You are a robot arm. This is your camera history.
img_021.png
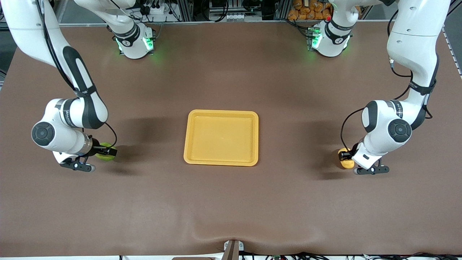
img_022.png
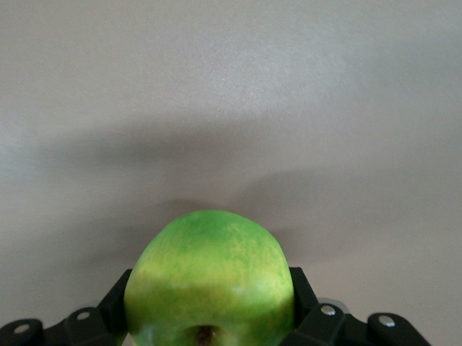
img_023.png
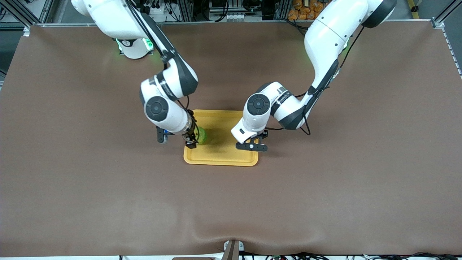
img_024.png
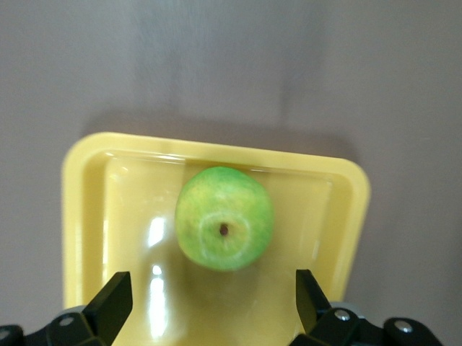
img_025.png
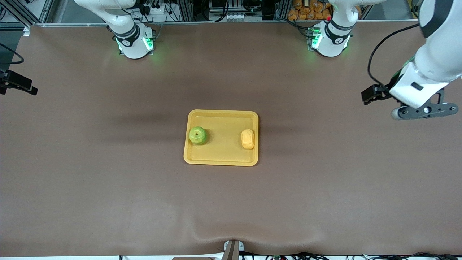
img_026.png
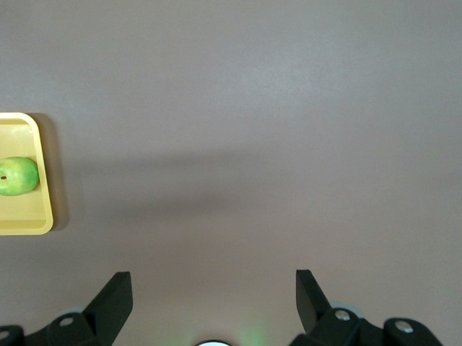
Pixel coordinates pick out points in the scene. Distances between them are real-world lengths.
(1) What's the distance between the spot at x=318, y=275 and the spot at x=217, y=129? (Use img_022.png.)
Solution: Around 5.5 inches
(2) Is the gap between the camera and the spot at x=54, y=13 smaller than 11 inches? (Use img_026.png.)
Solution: No
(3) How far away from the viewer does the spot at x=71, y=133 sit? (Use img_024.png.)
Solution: Around 9.4 inches
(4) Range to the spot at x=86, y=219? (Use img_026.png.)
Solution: Around 24.8 inches
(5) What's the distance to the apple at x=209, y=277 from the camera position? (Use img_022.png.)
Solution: Around 4.4 inches
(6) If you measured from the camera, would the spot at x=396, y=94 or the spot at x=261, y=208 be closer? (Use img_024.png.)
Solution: The spot at x=261, y=208
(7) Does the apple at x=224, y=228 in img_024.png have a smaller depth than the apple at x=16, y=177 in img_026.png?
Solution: Yes
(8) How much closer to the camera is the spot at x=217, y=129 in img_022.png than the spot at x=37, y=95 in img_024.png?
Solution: 1.3 inches
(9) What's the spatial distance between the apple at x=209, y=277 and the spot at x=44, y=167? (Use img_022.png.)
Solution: Around 6.2 inches
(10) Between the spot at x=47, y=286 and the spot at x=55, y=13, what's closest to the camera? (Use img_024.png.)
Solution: The spot at x=55, y=13
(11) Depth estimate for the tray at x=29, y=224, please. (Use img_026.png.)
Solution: Around 24.4 inches
